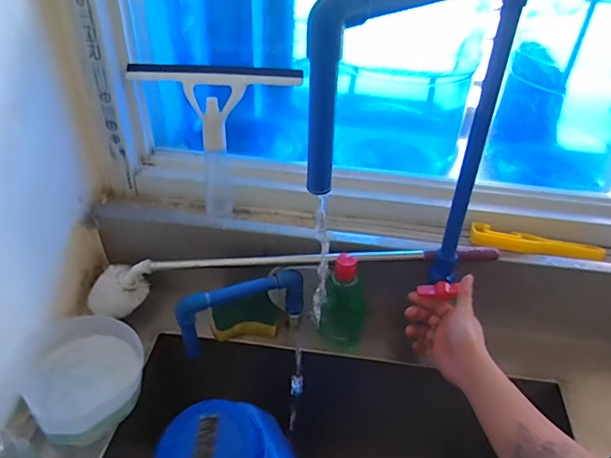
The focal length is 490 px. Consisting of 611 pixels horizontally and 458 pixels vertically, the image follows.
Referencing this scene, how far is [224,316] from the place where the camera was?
73.1cm

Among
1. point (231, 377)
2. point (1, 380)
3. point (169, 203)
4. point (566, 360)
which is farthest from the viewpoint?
point (231, 377)

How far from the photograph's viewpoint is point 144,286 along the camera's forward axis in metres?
0.748

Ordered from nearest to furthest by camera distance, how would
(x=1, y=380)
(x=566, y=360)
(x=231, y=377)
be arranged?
(x=1, y=380) → (x=566, y=360) → (x=231, y=377)

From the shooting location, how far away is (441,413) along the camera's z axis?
864mm

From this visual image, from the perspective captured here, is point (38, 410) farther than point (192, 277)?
No

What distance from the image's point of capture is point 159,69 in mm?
693

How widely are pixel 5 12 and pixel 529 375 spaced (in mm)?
809

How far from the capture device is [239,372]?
91.5cm

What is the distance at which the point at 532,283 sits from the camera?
0.832 metres

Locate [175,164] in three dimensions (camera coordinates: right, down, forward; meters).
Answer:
(-0.210, -0.105, 0.801)

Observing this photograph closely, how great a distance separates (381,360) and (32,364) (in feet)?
1.520

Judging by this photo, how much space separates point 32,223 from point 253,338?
0.336 meters

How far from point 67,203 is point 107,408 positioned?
0.281 metres

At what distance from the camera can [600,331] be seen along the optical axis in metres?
0.806

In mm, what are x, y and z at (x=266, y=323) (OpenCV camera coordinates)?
(-58, 143, 737)

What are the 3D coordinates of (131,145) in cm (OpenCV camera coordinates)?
(-26.2, -12.7, 74.8)

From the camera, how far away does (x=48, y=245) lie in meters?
0.649

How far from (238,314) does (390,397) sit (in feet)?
1.129

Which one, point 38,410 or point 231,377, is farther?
point 231,377

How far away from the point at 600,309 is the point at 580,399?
18.7 centimetres

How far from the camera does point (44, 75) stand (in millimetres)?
617

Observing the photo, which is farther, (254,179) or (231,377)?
(231,377)
